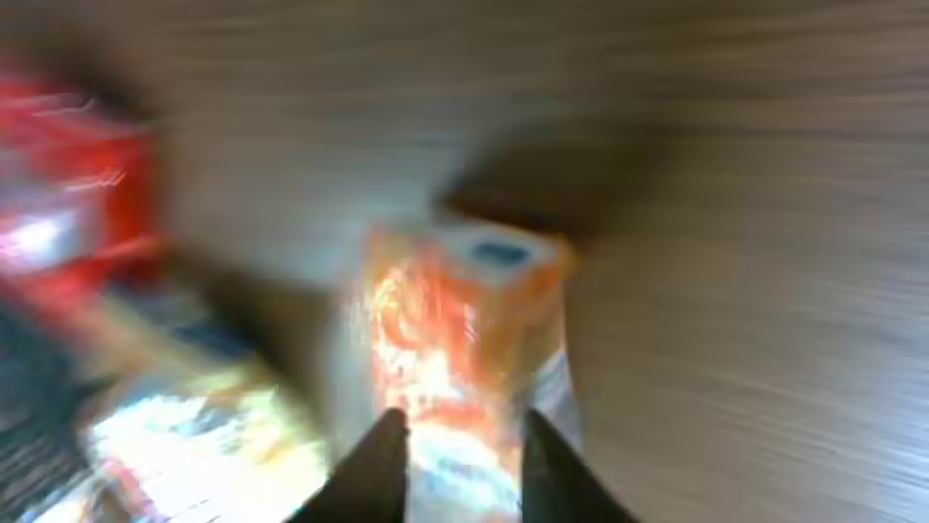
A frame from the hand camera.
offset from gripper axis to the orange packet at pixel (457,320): 0 cm left and 2 cm up
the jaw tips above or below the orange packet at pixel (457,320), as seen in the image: below
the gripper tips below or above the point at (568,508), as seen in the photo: above
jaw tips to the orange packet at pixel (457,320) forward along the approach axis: 1 cm
